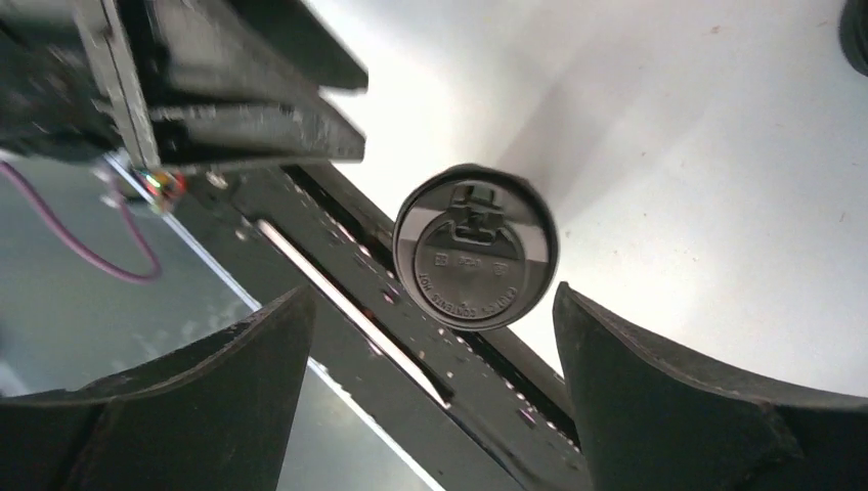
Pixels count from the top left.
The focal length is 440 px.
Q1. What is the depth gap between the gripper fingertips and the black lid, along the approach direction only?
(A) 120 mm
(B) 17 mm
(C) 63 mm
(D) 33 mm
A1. C

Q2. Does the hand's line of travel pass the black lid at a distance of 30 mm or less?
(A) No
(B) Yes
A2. A

